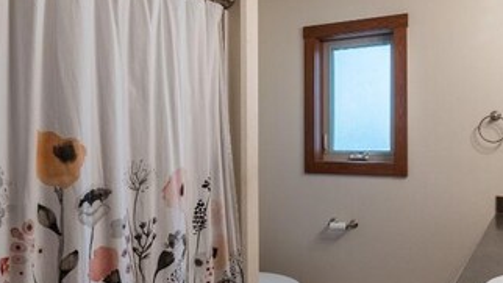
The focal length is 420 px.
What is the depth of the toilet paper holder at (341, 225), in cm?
263.5
